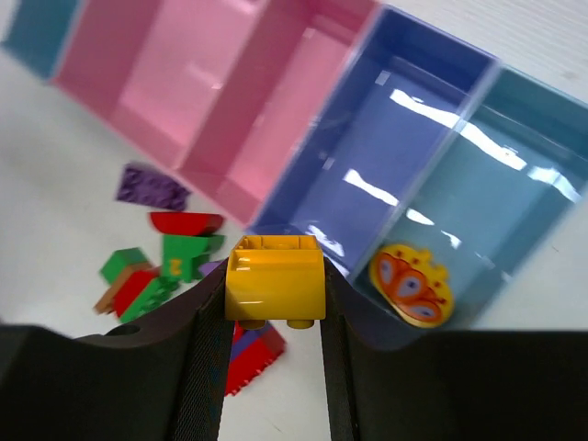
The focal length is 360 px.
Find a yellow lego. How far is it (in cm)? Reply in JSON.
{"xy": [274, 271], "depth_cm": 11.4}
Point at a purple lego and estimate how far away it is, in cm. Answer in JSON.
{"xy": [148, 187], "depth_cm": 31.7}
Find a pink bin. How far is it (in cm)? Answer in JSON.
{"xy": [188, 89], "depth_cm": 33.9}
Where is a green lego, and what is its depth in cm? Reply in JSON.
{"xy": [123, 257], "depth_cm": 34.4}
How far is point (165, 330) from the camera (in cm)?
7.6
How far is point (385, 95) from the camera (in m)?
0.279
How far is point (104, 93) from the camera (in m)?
0.349
